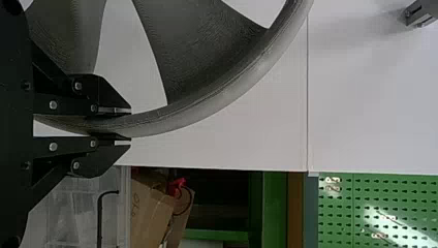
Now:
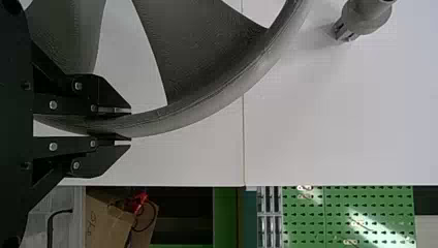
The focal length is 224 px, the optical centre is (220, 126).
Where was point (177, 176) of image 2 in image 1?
[240, 159]
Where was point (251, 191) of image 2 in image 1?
[313, 177]
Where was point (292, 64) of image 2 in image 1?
[359, 51]
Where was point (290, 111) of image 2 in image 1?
[355, 98]
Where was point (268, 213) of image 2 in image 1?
hidden
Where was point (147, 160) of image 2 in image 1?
[211, 144]
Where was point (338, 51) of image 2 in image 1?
[408, 37]
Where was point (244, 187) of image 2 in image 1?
[306, 172]
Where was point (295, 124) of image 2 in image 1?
[360, 112]
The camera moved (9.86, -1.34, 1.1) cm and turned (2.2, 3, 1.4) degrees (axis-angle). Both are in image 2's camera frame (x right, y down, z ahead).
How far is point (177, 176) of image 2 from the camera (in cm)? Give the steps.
In image 1: (240, 159)
Lens distortion: small
Without the rotation = (240, 159) rotated by (-2.2, -3, -1.4) degrees = (229, 167)
Shift in x = 229 − 177 = 52 px
Pixels from centre = 229 − 220 = 9 px
Depth = (focal length × move right − pixels from centre × move ahead) ÷ shift = (224 × 9.86 − 9 × 1.1) ÷ 52 = (2208.64 − 9.9) ÷ 52 = 2198.74 ÷ 52 = 42.3 cm
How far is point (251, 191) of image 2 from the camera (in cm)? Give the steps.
In image 1: (313, 177)
Lens distortion: small
Without the rotation = (313, 177) rotated by (-2.2, -3, -1.4) degrees = (302, 183)
Shift in x = 302 − 251 = 51 px
Pixels from centre = 302 − 220 = 82 px
Depth = (focal length × move right − pixels from centre × move ahead) ÷ shift = (224 × 9.86 − 82 × 1.1) ÷ 51 = (2208.64 − 90.2) ÷ 51 = 2118.44 ÷ 51 = 41.5 cm
